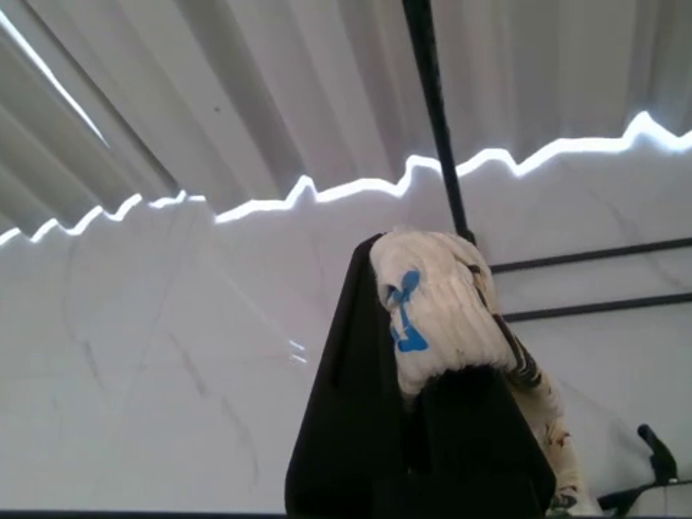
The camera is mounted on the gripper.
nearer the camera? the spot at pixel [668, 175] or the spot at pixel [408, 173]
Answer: The spot at pixel [668, 175].
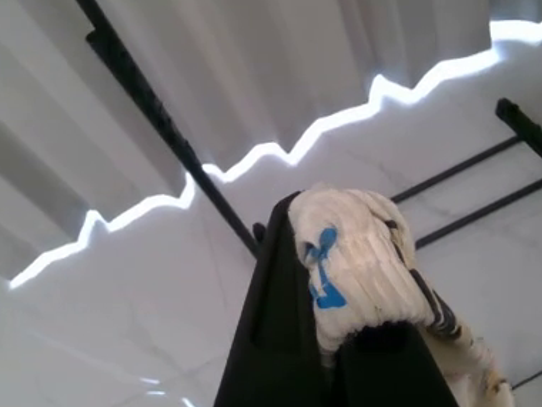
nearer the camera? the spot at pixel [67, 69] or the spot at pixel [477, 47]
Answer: The spot at pixel [67, 69].
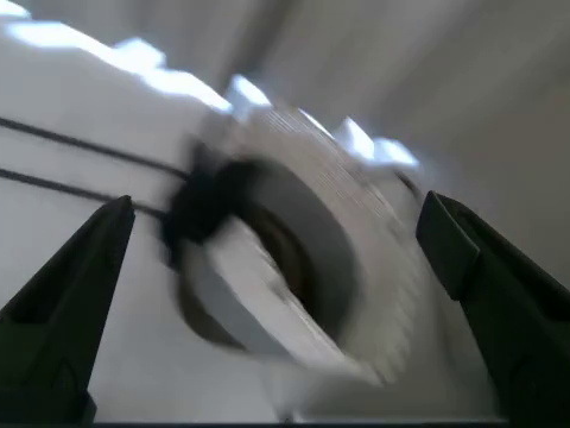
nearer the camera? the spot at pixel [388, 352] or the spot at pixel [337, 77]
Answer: The spot at pixel [388, 352].
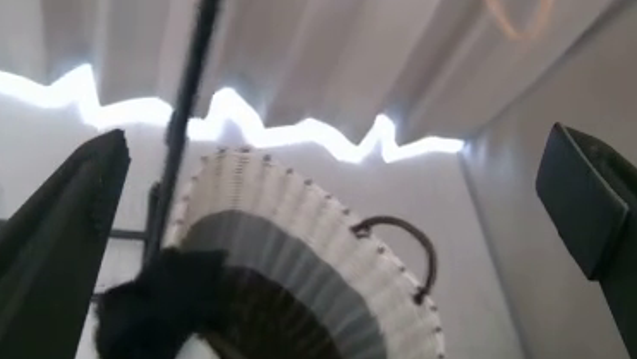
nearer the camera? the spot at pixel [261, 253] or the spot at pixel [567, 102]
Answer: The spot at pixel [261, 253].
